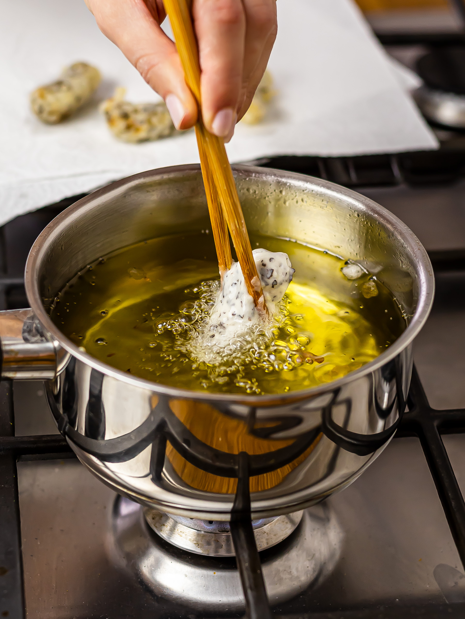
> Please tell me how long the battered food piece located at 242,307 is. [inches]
2.2 inches
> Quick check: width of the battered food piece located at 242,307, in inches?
1.0 inches
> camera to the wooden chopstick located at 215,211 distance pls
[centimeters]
39.3 centimeters
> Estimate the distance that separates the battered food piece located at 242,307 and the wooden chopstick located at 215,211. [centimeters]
4.0 centimeters
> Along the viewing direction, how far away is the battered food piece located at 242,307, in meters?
0.399 meters
